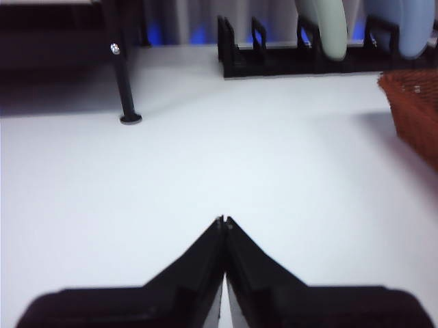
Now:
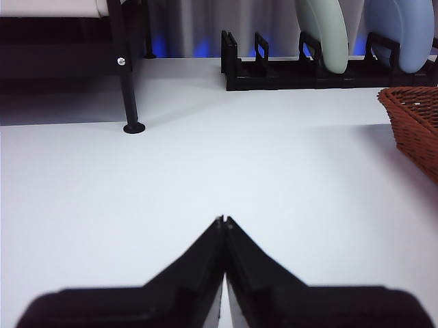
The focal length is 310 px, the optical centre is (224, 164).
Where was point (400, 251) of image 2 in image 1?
[400, 240]
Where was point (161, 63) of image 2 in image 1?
[157, 52]
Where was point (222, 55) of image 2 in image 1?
[219, 42]
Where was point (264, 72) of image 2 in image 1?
[262, 59]
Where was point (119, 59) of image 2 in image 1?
[114, 48]
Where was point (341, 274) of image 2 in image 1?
[341, 263]
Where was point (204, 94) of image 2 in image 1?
[201, 83]
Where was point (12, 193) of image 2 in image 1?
[8, 187]
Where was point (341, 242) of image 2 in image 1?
[341, 231]
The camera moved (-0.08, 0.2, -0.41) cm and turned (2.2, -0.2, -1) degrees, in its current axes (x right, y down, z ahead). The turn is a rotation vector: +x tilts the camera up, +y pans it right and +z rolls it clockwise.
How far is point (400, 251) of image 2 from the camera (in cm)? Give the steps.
Match in image 1: (400, 240)
Lens distortion: small
Corrected for the turn = (400, 240) rotated by (-2.2, 0.2, 1) degrees = (402, 256)
Parallax in y = 256 − 251 = 5 px, too small to triangulate
Depth ≈ 25.7 cm
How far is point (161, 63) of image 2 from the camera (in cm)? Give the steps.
Match in image 1: (157, 52)
Lens distortion: small
Corrected for the turn = (157, 52) rotated by (-2.2, 0.2, 1) degrees = (161, 64)
Parallax in y = 64 − 63 = 1 px, too small to triangulate
Depth ≈ 68.2 cm
